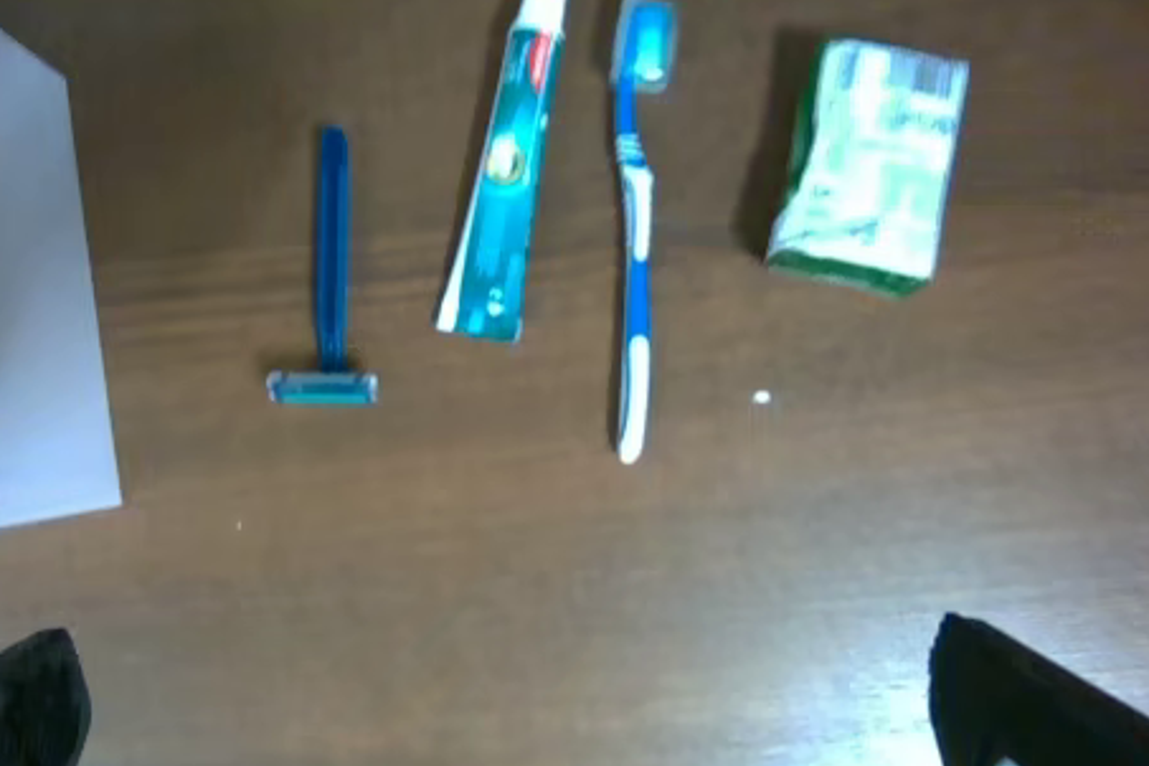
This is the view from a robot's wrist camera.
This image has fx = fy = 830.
<question>The green packet at (881, 112) is not as close as the toothpaste tube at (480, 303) to which side edge of the photo, left or right?</question>
<answer>left</answer>
<question>To grab the green packet at (881, 112) from the side while staying clear of the toothpaste tube, approach from its right or left side, camera's view?</question>
<answer>right</answer>
